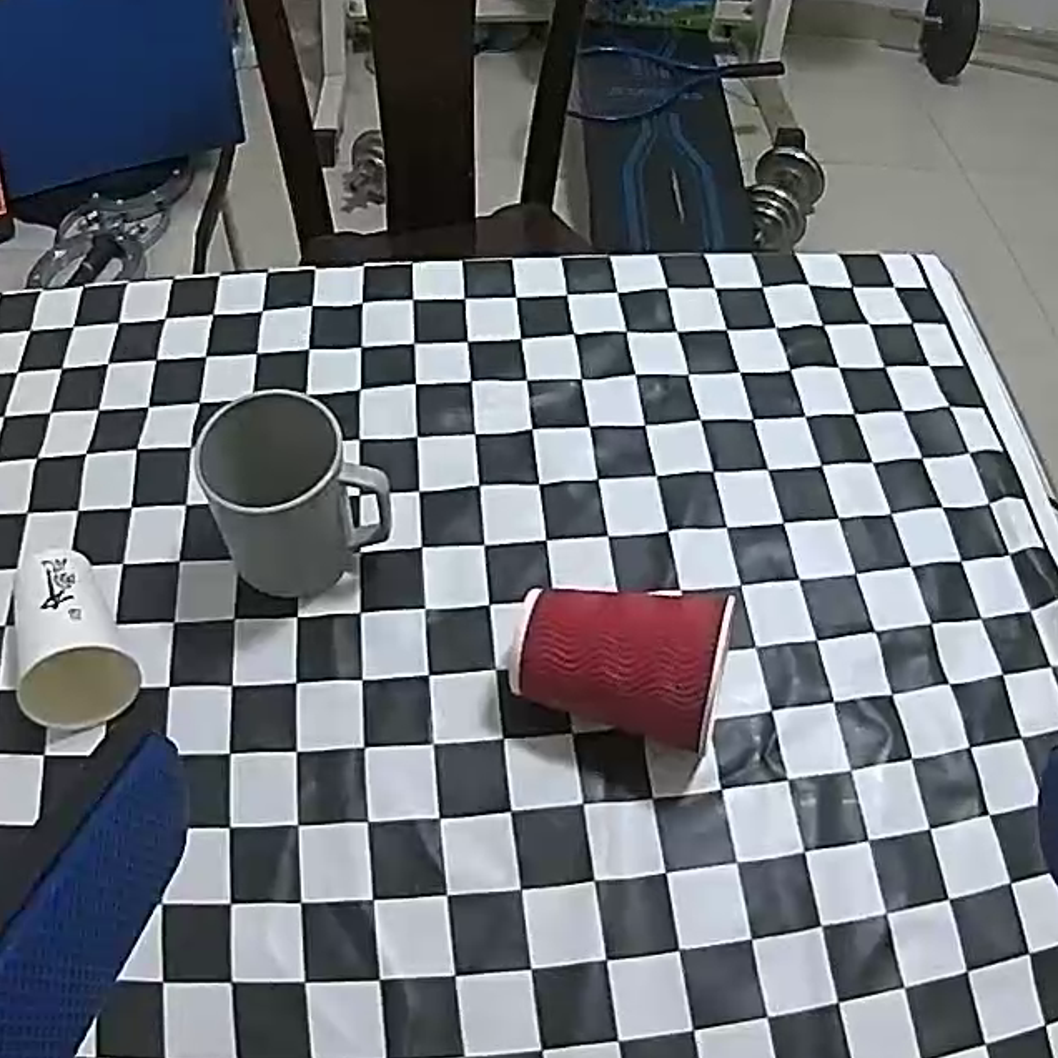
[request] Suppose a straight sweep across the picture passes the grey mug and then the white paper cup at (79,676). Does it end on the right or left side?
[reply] left
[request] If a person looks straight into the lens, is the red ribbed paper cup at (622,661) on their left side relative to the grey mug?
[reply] yes
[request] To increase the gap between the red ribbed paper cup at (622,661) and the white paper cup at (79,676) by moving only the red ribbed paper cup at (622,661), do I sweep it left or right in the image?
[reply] right
